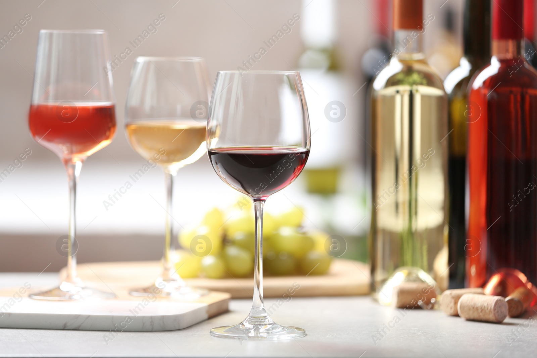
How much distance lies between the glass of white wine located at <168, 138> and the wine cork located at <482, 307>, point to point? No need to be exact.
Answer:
about 294 mm
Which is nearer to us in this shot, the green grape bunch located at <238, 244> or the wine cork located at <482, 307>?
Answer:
the wine cork
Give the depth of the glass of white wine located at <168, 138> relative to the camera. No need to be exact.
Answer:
about 842 mm
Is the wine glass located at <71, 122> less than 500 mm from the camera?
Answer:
no
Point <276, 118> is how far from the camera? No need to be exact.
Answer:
about 703 mm
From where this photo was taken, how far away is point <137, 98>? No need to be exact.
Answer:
about 841 mm
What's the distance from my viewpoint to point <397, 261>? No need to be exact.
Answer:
about 838 mm
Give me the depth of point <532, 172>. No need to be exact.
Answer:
about 782 mm
